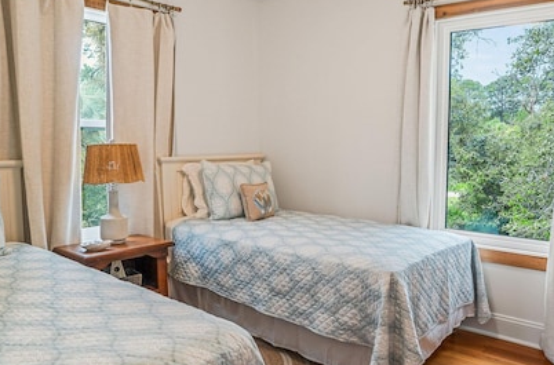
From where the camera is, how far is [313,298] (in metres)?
2.38

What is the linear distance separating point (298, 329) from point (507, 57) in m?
2.16

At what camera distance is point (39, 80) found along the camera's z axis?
105 inches

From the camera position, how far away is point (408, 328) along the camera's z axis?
2.07 meters

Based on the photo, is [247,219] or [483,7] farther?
[247,219]

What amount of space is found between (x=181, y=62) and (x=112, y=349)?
101 inches

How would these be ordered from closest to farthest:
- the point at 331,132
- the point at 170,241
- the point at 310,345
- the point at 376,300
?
the point at 376,300 < the point at 310,345 < the point at 170,241 < the point at 331,132

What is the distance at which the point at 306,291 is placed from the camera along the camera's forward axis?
94.8 inches

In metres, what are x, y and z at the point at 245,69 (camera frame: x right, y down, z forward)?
(-0.27, -1.02, 3.99)

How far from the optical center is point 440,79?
300cm

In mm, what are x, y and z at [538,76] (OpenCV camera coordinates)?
(1654, -670, 2646)

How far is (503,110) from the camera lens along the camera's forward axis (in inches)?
110

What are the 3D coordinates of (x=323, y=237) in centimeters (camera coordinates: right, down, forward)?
(29, 33, 274)

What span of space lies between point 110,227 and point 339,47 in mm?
2110

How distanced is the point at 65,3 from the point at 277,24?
1754mm

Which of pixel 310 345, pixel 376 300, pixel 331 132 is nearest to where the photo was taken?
pixel 376 300

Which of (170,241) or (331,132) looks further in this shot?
(331,132)

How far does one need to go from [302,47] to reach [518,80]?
5.74 feet

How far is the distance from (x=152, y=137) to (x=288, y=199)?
130cm

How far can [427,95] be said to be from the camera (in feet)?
9.70

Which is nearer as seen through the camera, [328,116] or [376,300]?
[376,300]

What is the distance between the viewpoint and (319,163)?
3.70m

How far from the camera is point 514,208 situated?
2.81 meters
